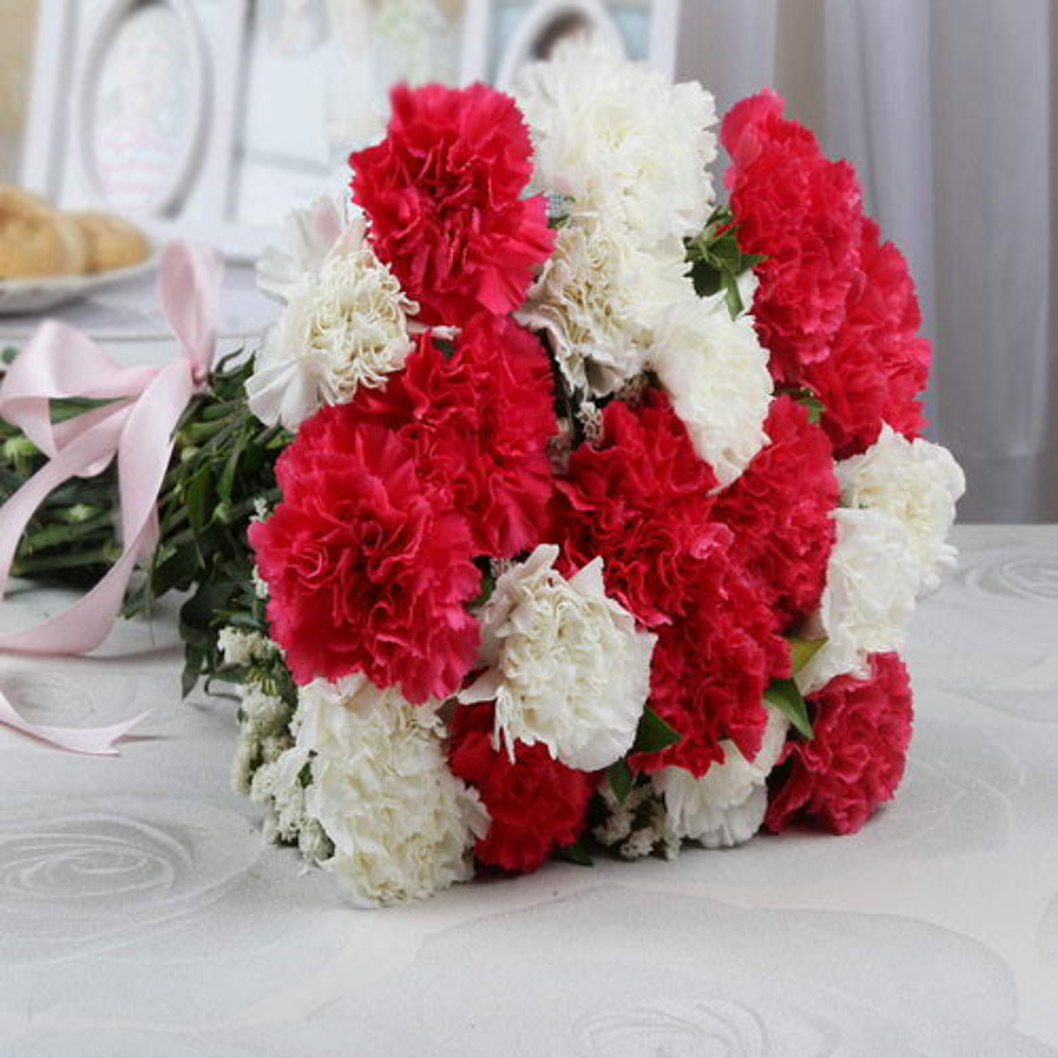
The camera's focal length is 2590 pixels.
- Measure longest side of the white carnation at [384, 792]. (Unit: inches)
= 2.6
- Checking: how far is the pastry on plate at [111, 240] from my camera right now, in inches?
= 59.2
